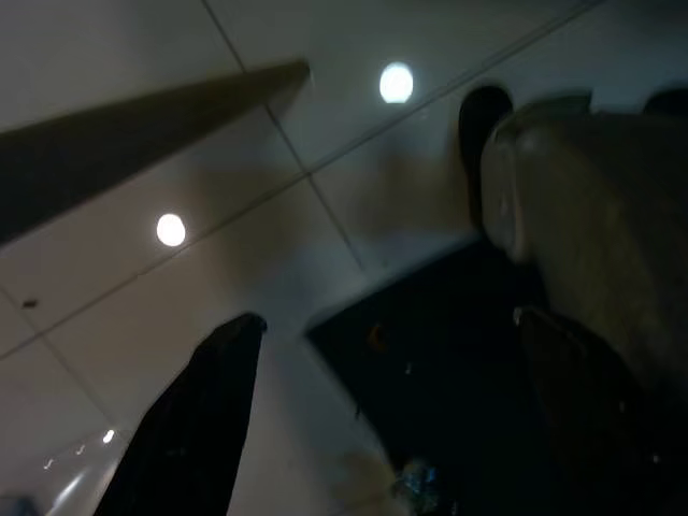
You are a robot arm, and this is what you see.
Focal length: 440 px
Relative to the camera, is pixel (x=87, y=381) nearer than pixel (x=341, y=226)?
Nope
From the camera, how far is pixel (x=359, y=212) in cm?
63.8 cm
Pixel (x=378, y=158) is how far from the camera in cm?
61.4 cm
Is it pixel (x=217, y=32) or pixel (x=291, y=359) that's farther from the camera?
Pixel (x=291, y=359)
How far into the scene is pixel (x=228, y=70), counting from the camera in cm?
59.1 cm
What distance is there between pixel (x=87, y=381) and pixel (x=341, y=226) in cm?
52.7 cm
